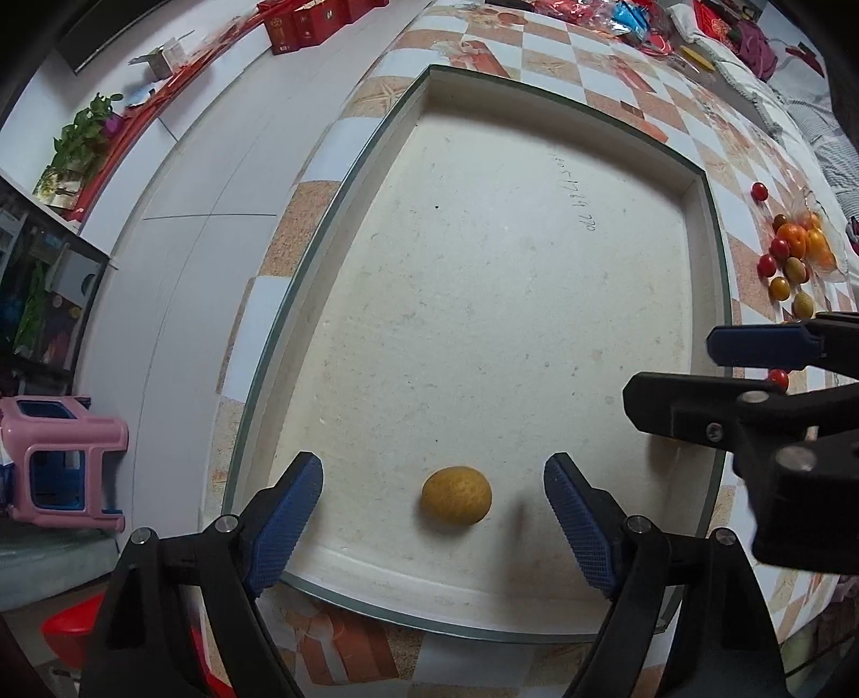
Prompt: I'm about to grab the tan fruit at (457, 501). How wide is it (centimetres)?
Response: Best guess: 2.7 centimetres.

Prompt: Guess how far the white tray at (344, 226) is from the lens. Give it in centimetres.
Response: Roughly 14.2 centimetres.

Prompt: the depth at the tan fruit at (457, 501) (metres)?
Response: Approximately 0.112 metres.

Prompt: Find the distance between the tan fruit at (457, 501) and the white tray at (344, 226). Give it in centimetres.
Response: The distance is about 12.8 centimetres.

